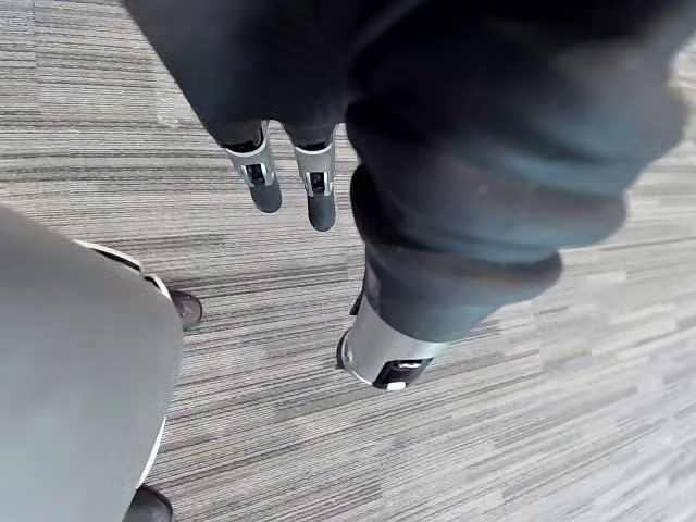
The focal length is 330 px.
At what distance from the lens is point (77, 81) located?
18.76 inches

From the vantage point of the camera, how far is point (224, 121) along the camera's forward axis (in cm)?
10.0

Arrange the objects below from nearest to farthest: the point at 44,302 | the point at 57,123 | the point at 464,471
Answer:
the point at 44,302 → the point at 57,123 → the point at 464,471

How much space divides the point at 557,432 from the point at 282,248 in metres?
0.780

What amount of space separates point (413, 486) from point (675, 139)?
2.415ft

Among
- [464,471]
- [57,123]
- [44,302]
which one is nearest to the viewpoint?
[44,302]

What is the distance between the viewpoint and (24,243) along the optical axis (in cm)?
11.1

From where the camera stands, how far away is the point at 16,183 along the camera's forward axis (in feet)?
1.457

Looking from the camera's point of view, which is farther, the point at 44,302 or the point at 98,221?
the point at 98,221

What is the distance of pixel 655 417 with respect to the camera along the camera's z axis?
3.088 feet

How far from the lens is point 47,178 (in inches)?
18.00

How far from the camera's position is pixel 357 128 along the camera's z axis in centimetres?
6.4

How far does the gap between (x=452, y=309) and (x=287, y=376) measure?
0.538 metres

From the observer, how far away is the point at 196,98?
9.0 cm

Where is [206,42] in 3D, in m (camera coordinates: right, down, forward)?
(-0.033, -0.049, 0.069)

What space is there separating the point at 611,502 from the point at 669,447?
0.948 ft

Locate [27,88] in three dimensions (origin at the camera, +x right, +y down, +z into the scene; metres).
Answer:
(-0.471, -0.260, 0.453)

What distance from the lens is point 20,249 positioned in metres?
0.108

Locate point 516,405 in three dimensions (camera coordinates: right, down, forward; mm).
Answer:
(360, 306, 758)

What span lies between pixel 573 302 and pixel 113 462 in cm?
97.4

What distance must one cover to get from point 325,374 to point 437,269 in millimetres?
562

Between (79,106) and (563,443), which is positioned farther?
(563,443)
